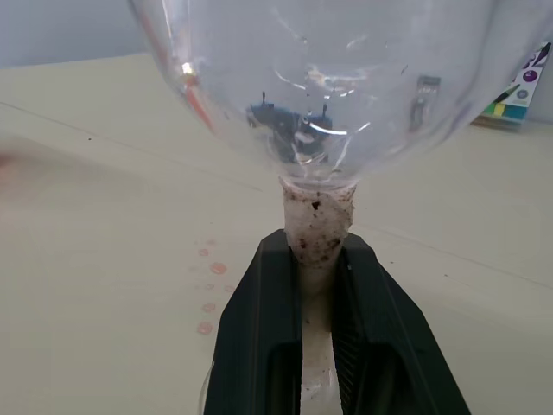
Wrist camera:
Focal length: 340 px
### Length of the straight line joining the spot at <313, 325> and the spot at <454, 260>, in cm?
13.2 centimetres

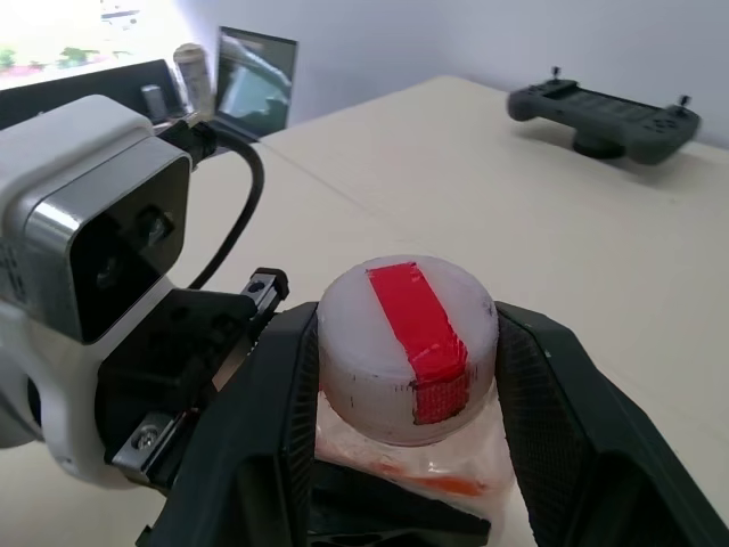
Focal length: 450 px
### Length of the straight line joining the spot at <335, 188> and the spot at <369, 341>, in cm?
46.0 centimetres

